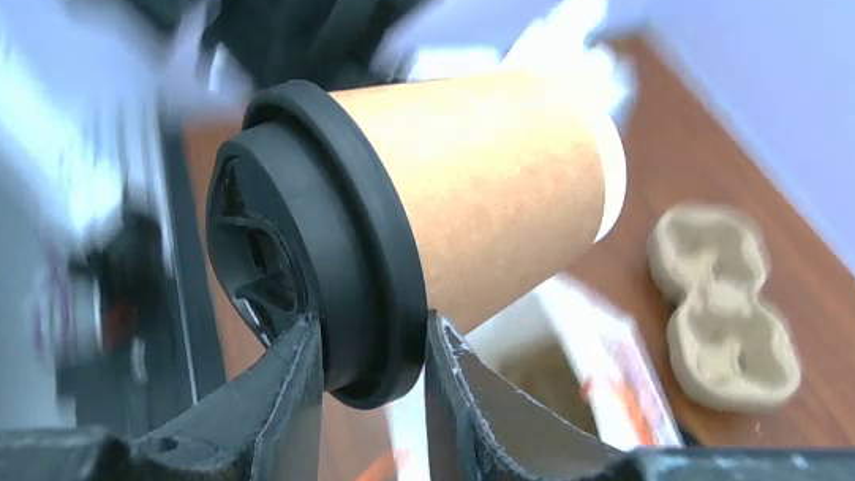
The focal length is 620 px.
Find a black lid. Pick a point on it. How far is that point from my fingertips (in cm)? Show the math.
Where the fingertips would meet: at (375, 327), depth ~ 14.9 cm
Black lid: at (310, 234), depth ~ 13.2 cm
Forward = object depth - fingertip depth = 13.2 - 14.9 = -1.7 cm
Right of the fingertips ~ -1.4 cm
Down from the fingertips ~ -2.2 cm
Straight-line distance = sqrt(forward**2 + right**2 + down**2) = sqrt((-1.7)**2 + (-1.4)**2 + (-2.2)**2) = 3.1 cm
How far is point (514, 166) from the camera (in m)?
0.157
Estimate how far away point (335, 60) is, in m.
0.247
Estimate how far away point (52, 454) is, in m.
0.034
